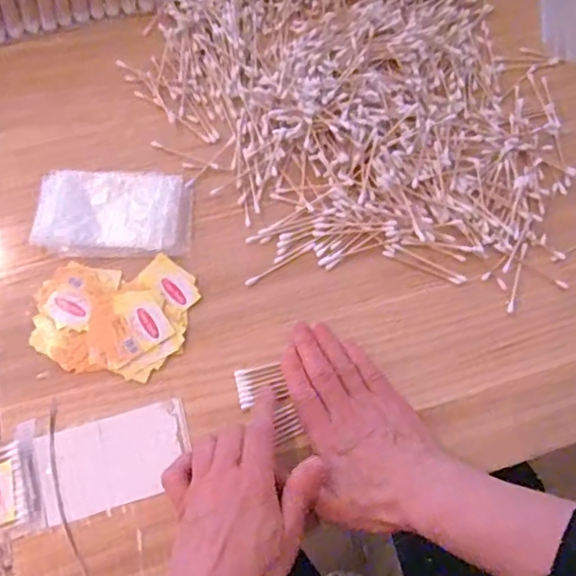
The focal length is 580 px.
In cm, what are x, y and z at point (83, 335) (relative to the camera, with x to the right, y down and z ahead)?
(-15.8, 3.7, 45.6)

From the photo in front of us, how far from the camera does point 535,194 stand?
51.5cm

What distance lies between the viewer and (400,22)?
1.896 ft

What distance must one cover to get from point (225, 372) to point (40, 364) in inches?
5.54

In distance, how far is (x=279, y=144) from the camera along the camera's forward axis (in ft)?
1.71

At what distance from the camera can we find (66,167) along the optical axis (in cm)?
51.8

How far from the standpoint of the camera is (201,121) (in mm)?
541

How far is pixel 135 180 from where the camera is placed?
49.7 centimetres

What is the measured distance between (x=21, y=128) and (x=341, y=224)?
11.80 inches

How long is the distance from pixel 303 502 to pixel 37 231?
305 millimetres

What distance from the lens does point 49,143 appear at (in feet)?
1.72

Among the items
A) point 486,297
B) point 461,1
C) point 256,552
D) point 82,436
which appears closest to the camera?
point 256,552

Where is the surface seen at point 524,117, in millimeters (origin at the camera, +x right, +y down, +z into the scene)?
(227, -164, 547)

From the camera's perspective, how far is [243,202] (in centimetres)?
50.8

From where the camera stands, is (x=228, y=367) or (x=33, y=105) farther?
(x=33, y=105)

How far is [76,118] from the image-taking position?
0.54 metres

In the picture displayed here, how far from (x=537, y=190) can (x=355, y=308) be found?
0.20m

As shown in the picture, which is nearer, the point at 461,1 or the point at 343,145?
the point at 343,145

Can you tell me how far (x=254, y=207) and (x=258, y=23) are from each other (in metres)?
0.21

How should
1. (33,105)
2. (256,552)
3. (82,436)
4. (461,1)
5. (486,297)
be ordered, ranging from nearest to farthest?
(256,552) → (82,436) → (486,297) → (33,105) → (461,1)

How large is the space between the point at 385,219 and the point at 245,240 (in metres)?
0.12

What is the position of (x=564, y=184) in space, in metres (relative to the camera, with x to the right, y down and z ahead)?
(0.254, -0.095, 0.524)

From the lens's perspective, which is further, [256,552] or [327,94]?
[327,94]
